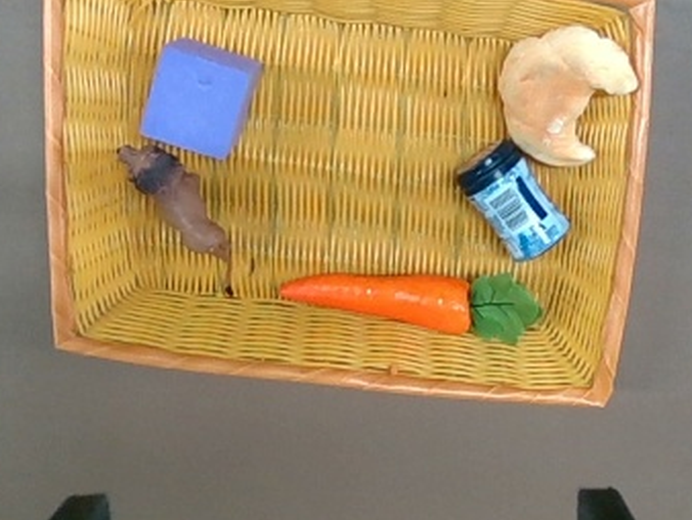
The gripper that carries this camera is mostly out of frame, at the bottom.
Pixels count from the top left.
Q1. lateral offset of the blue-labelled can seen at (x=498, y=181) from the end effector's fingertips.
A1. right by 8.1 centimeters

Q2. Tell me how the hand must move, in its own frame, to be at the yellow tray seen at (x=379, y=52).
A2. right by 0.0 centimeters, up by 12.7 centimeters, forward by 41.5 centimeters

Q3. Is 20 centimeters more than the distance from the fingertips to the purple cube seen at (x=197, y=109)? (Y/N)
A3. N

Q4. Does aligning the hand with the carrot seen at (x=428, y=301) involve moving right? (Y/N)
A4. Y

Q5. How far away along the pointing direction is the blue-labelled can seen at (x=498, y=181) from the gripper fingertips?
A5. 37.9 centimeters

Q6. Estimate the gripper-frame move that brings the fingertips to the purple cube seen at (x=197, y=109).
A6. left by 11.6 centimeters, up by 8.6 centimeters, forward by 35.9 centimeters

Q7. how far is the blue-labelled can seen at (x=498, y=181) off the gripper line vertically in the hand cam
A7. up by 3.8 centimeters

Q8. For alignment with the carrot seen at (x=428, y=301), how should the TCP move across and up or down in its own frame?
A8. right by 3.5 centimeters, down by 4.7 centimeters

